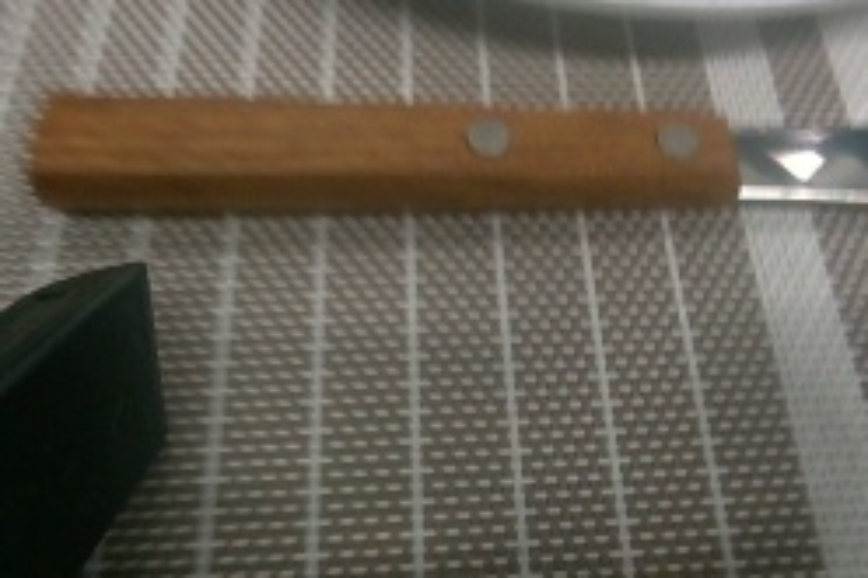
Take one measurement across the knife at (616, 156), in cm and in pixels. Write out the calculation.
Real size ≈ 1.3 cm
Endpoints: (615, 205), (617, 114)
Size in pixels = √((617 − 615)² + (205 − 114)²) = 91 px
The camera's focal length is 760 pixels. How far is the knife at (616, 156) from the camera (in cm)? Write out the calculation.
Depth = focal length × real size ÷ size in pixels = 760 × 1.3 ÷ 91 = 10.9 cm
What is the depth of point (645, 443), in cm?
10.1
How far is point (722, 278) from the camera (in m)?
0.112
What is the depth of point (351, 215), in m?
0.113
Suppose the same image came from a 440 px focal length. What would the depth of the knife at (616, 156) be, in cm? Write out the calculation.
Depth = focal length × real size ÷ size in pixels = 440 × 1.3 ÷ 91 = 6.3 cm
